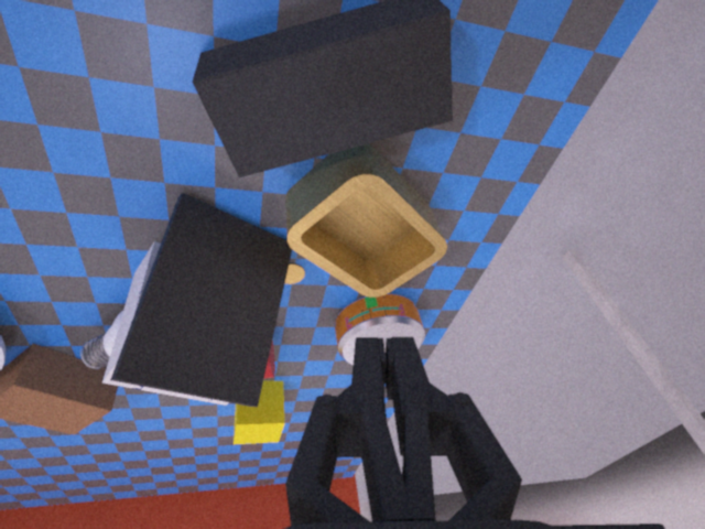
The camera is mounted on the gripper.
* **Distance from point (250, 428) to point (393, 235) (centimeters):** 27
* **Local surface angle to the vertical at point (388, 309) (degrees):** 0
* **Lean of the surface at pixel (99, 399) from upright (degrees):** 0
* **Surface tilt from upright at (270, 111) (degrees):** 90
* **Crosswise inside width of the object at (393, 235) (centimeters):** 6
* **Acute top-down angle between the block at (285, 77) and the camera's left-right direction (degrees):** 12
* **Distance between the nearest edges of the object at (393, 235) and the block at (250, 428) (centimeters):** 21
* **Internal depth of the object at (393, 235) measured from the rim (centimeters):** 3
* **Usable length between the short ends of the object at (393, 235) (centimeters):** 9
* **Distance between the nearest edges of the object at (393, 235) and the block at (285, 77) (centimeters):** 2
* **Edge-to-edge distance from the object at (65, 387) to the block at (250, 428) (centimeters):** 12
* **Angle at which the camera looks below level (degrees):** 43
